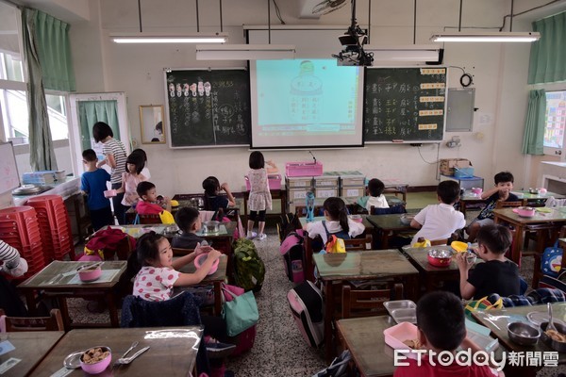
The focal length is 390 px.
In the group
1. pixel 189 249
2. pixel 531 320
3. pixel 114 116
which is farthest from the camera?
pixel 114 116

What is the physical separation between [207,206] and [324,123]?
9.79 ft

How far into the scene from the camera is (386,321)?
6.01 ft

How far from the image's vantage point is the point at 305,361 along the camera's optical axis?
2662 millimetres

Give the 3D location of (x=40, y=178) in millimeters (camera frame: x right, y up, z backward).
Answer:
(-2902, 118, -4652)

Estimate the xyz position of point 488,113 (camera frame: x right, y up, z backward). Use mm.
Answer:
(3717, 1359, -7055)

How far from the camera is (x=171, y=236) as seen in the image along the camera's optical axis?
3289 mm

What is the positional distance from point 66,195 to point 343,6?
197 inches

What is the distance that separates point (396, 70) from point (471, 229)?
132 inches

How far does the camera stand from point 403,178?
7.08 meters

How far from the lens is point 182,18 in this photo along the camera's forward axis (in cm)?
623

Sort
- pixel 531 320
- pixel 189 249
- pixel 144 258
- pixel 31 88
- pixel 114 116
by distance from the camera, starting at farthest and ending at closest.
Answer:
pixel 114 116, pixel 31 88, pixel 189 249, pixel 144 258, pixel 531 320

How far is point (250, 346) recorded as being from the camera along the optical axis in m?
2.77

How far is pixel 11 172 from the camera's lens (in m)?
4.19

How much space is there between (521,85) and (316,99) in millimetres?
3716

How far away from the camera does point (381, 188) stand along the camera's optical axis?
13.9ft

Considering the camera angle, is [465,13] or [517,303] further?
[465,13]

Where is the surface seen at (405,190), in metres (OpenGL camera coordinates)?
(1.77, -0.03, -5.64)

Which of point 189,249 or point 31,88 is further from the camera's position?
point 31,88

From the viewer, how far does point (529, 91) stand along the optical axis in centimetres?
695

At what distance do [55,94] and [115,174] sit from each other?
6.36 feet

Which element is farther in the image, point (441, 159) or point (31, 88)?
point (441, 159)

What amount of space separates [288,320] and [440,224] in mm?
1481
